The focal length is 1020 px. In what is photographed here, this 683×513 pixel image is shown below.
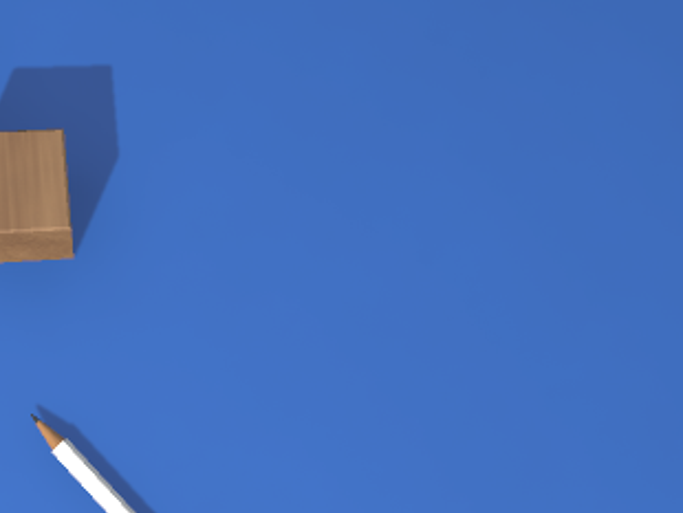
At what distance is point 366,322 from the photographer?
0.463m

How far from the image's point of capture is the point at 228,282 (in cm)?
45.3

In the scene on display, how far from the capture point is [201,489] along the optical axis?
424 mm

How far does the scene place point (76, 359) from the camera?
1.402 ft

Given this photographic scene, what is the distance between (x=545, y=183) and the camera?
0.504 m

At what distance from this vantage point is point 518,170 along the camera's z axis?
1.649ft

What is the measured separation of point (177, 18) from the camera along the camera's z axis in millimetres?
484

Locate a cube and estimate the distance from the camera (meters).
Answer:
[14, 194], 0.398 meters
